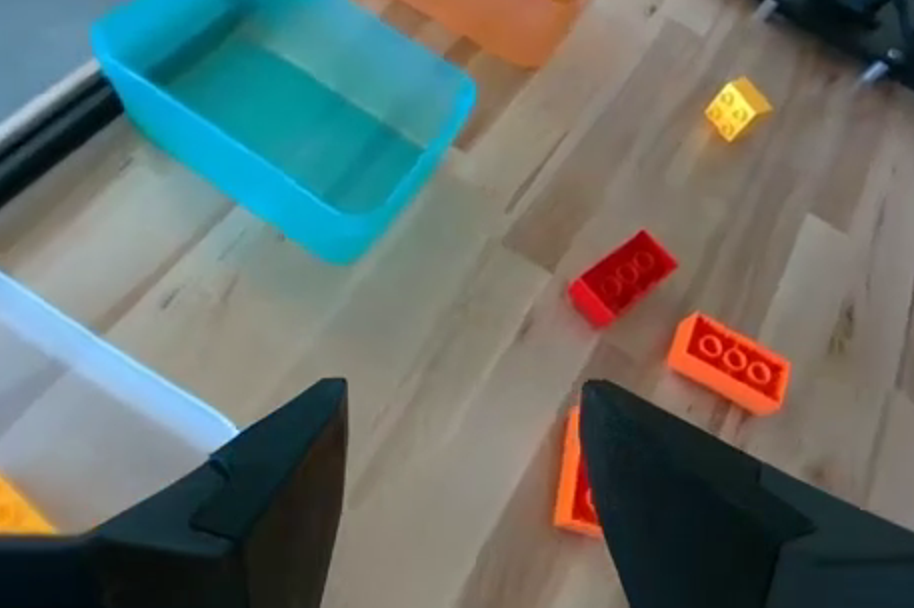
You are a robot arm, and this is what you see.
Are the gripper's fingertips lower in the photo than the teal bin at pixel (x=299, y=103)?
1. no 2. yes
2.

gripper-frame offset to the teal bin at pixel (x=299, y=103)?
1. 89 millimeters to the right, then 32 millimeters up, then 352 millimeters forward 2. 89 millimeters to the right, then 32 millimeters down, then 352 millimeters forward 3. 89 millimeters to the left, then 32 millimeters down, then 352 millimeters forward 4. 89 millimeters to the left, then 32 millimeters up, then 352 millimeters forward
4.

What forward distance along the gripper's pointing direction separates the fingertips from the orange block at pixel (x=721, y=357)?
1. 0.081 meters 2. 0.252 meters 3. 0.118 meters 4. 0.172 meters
2.

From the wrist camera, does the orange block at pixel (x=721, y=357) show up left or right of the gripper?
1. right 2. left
1.

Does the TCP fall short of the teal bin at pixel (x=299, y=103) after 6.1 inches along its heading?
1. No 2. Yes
2.

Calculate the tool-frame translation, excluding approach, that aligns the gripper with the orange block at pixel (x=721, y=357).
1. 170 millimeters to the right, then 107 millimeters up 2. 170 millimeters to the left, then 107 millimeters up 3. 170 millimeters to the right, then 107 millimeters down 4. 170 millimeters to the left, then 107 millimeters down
3.

